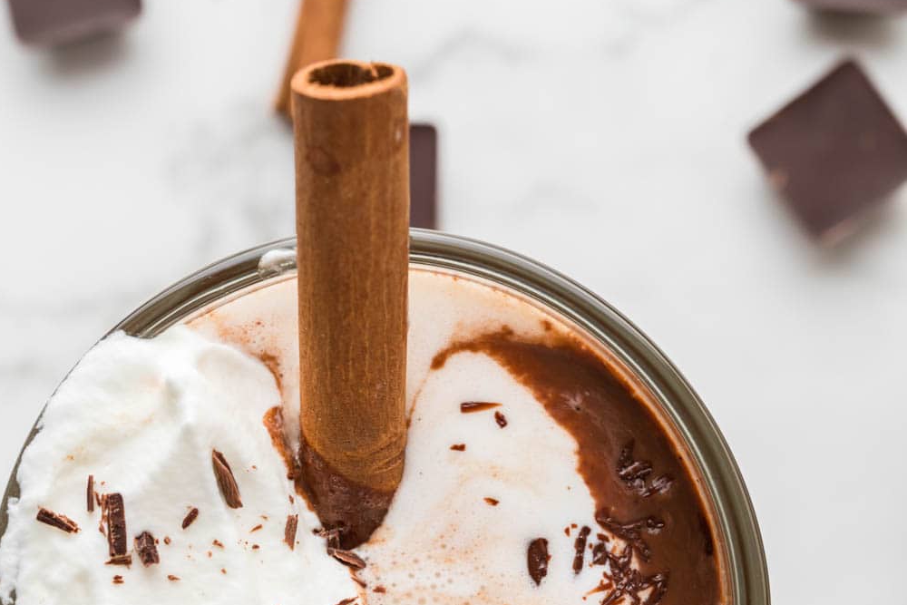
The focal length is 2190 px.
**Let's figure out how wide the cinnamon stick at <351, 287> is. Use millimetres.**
10mm

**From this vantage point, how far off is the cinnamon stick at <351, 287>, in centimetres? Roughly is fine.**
21cm

